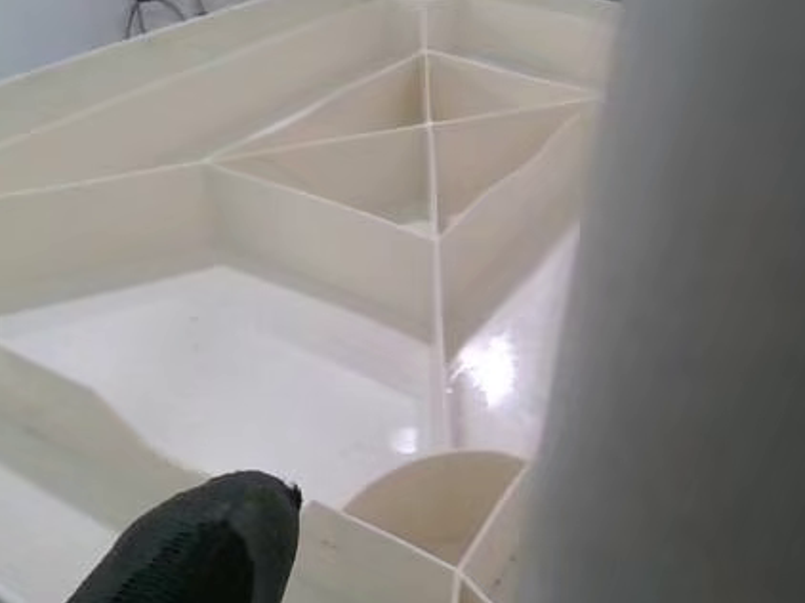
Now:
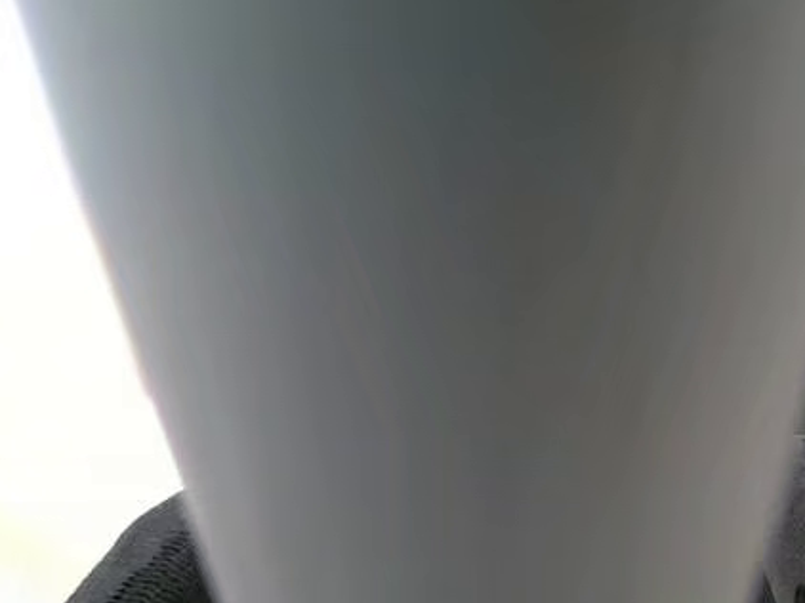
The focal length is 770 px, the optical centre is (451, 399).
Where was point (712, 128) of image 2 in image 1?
out of view
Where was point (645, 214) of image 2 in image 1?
out of view
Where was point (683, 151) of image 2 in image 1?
out of view
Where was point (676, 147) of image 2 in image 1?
out of view
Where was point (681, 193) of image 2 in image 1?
out of view
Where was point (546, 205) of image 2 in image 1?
out of view
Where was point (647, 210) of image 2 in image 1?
out of view
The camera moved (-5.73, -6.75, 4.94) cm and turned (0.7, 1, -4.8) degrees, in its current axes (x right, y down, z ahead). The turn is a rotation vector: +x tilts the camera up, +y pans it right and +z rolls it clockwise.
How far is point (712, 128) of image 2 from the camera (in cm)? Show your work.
Match in image 1: out of view, so can't triangulate
Estimated depth ≈ 5.3 cm
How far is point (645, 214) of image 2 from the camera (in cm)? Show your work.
Match in image 1: out of view, so can't triangulate
Estimated depth ≈ 5.4 cm
